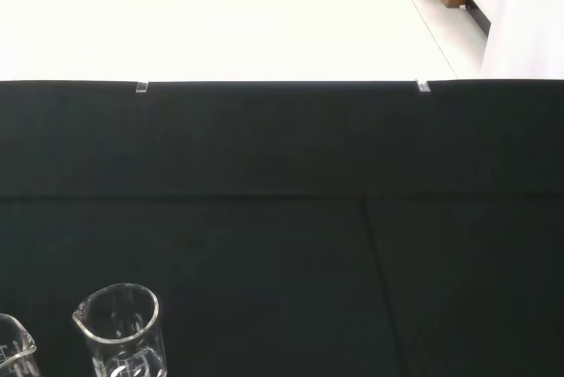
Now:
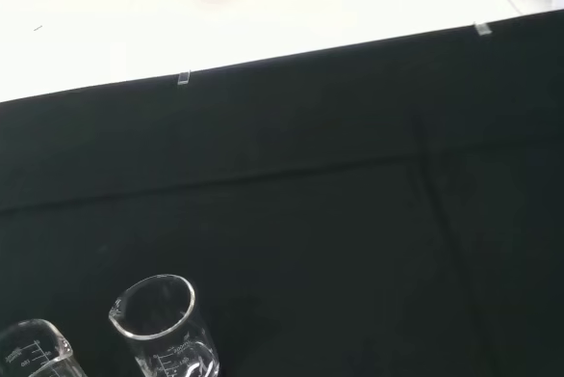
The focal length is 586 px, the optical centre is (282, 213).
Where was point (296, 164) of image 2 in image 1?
[248, 189]
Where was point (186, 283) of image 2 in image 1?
[151, 295]
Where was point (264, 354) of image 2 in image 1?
[209, 365]
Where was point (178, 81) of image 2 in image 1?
[136, 89]
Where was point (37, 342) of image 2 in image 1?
out of view
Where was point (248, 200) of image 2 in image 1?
[201, 217]
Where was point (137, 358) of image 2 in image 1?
[94, 359]
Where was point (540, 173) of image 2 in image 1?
[461, 226]
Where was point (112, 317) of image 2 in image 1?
[76, 318]
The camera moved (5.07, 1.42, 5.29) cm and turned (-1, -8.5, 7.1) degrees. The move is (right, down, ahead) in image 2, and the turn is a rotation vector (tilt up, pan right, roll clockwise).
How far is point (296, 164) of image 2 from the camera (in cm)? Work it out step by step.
In image 1: (248, 189)
Lens distortion: small
Corrected for the turn = (248, 189) rotated by (1, 8.5, -7.1) degrees = (332, 178)
Parallax in x = 332 − 296 = 36 px
Pixels from centre = 332 − 282 = 50 px
Depth = (focal length × move right − pixels from centre × move ahead) ÷ parallax = (586 × 5.07 − 50 × 5.29) ÷ 36 = (2971.02 − 264.5) ÷ 36 = 2706.52 ÷ 36 = 75.2 cm
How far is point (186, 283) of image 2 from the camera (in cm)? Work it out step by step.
In image 1: (151, 295)
Lens distortion: small
Corrected for the turn = (151, 295) rotated by (1, 8.5, -7.1) degrees = (250, 293)
Parallax in x = 250 − 186 = 64 px
Pixels from centre = 250 − 282 = -32 px
Depth = (focal length × move right − pixels from centre × move ahead) ÷ parallax = (586 × 5.07 − (-32) × 5.29) ÷ 64 = (2971.02 − (-169.28)) ÷ 64 = 3140.3 ÷ 64 = 49.1 cm
